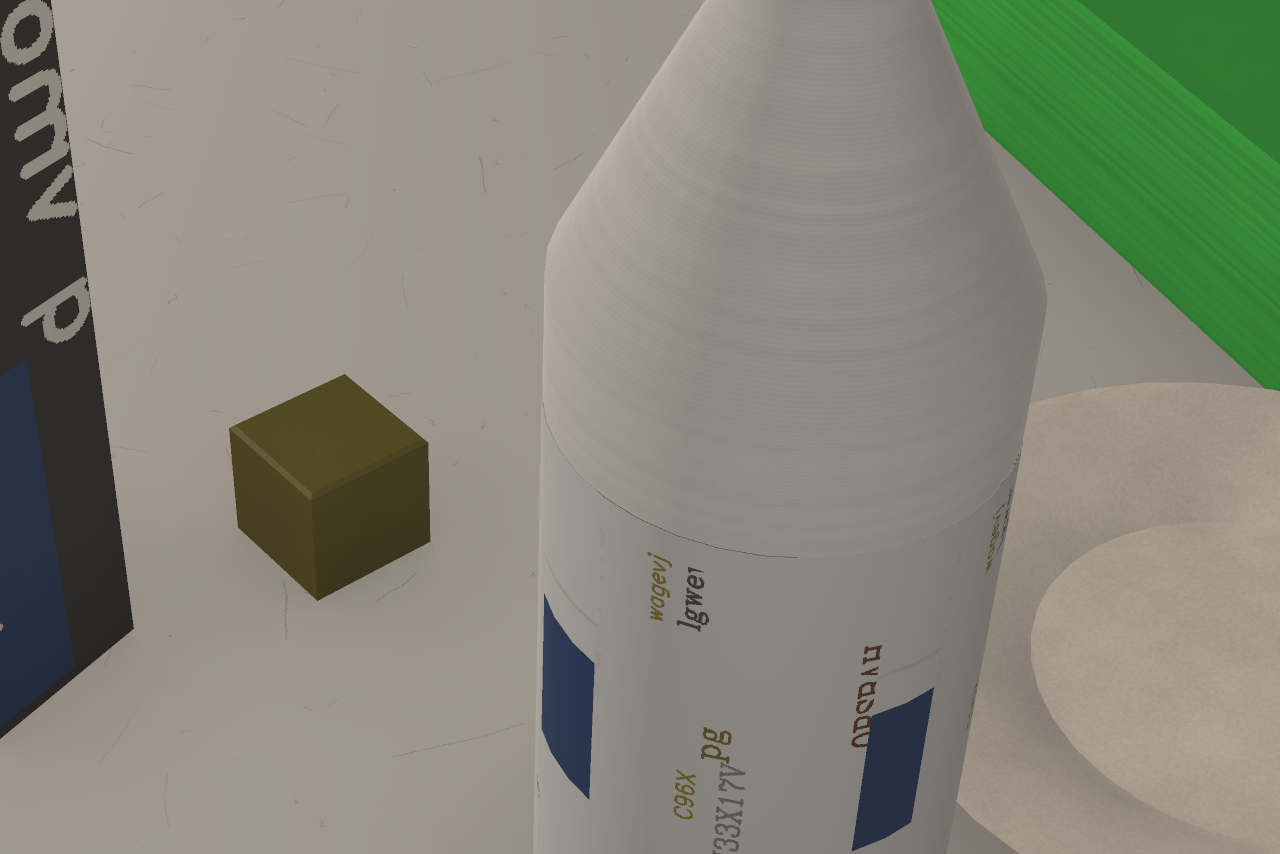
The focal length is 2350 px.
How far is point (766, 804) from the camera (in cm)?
33.0
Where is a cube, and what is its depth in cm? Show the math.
Position in the image: (331, 485)
Edge pixels: (290, 399), (375, 570)
Apparent span = √((375 - 290)² + (570 - 399)²) = 191 px
Physical span ≈ 3.8 cm
Distance from the camera = focal length · physical span / apparent span = 2350 · 3.8 / 191 = 46.8 cm
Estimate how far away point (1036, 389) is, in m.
0.534
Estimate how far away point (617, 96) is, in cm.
62.5
